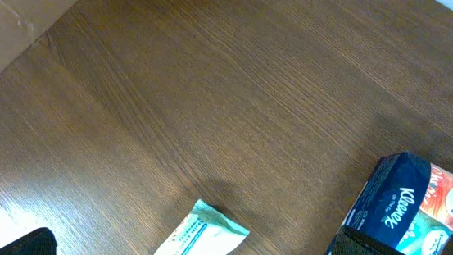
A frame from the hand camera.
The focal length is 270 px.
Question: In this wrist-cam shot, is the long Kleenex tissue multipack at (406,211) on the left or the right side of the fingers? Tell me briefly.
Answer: Hmm, right.

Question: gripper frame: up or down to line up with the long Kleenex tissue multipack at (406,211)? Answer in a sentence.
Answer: The gripper should go down.

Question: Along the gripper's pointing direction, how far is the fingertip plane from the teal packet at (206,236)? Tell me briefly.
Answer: Looks like 14.6 cm.

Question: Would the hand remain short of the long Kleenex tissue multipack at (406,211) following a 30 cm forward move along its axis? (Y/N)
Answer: N

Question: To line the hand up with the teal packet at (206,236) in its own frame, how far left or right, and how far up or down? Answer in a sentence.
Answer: Shift 0.3 cm right and 14.1 cm down.

